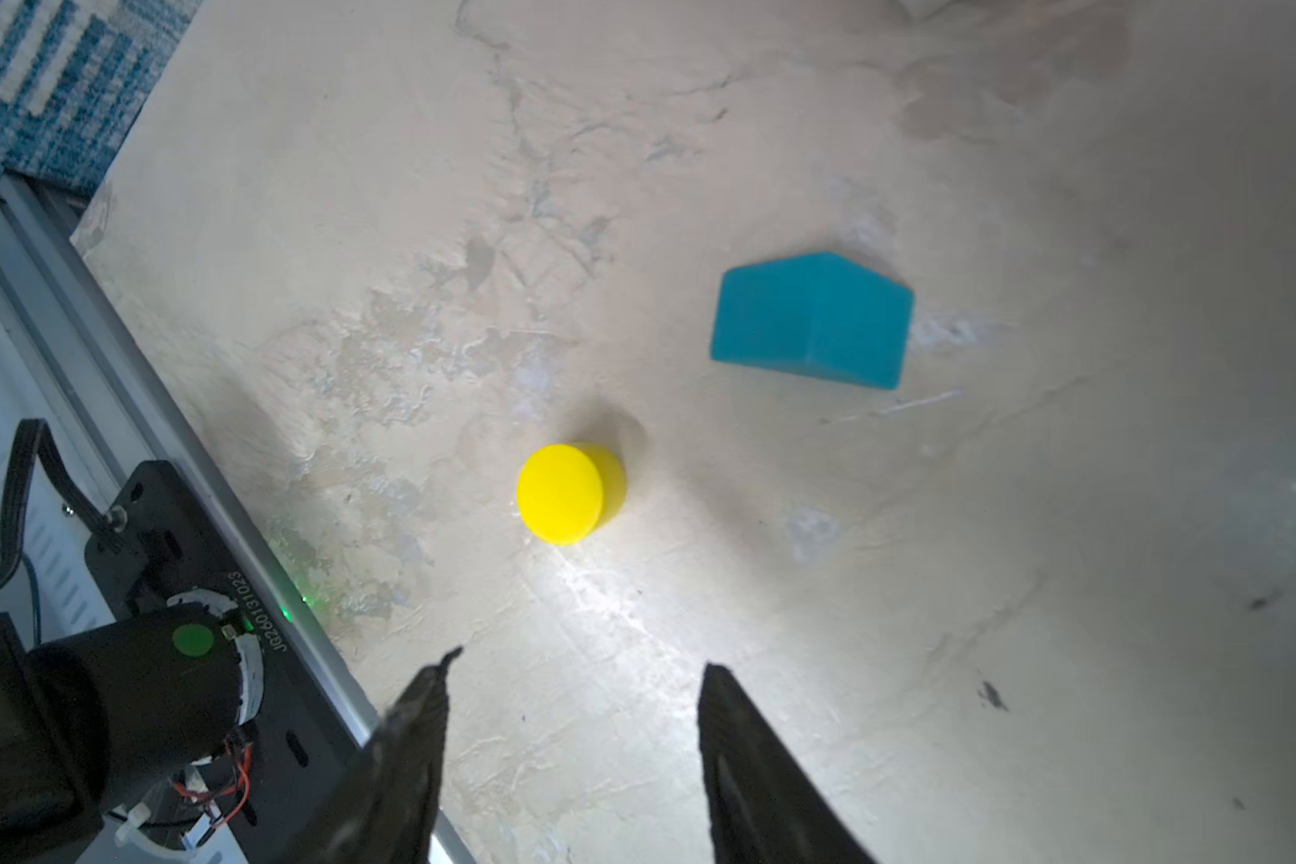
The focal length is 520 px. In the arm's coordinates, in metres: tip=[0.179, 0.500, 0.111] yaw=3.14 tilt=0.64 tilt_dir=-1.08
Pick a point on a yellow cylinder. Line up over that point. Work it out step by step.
Yellow cylinder: pixel (569, 492)
Spot straight below the gripper: (658, 584)
Offset right in the picture ~ -0.022 m
Offset up in the picture ~ 0.032 m
Picture right, in the arm's axes = (cos(yaw), sin(yaw)) = (cos(3.14), sin(3.14)) = (-1.000, 0.002)
Picture up, in the arm's axes = (-sin(yaw), cos(yaw)) = (-0.002, -1.000)
Move = offset right * picture right + offset up * picture up = -0.022 * (-1.000, 0.002) + 0.032 * (-0.002, -1.000) = (0.022, -0.032) m
New position = tip + move = (0.179, 0.500) + (0.022, -0.032) = (0.201, 0.468) m
Length of the move = sqrt(0.022**2 + (-0.032)**2) = 0.039 m
Lined up already (within 0.02 m)? 0.039 >= 0.02, so no
